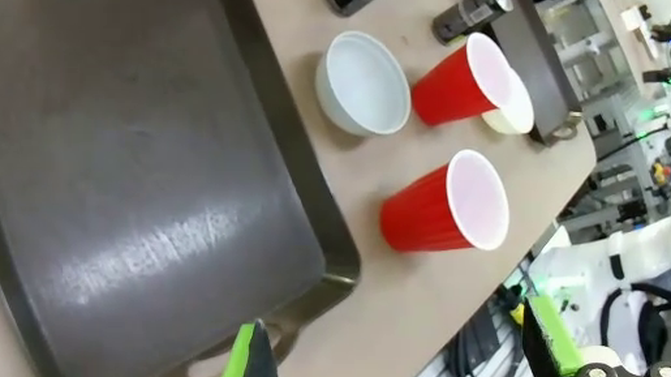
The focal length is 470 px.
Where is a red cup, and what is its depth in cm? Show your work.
Position in the image: (414, 225)
Endpoints: (384, 201), (505, 199)
Size in pixels = √((505 − 384)² + (201 − 199)²) = 121 px
Real size ≈ 12.5 cm
Distance = focal length × real size / size in pixels = 470 × 12.5 / 121 = 48.6 cm
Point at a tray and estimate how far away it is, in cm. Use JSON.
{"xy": [157, 209], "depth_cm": 32.2}
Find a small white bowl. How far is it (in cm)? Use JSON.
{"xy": [362, 81], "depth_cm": 52.2}
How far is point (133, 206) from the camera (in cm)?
30.9
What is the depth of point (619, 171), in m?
2.580
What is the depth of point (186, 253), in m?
0.327
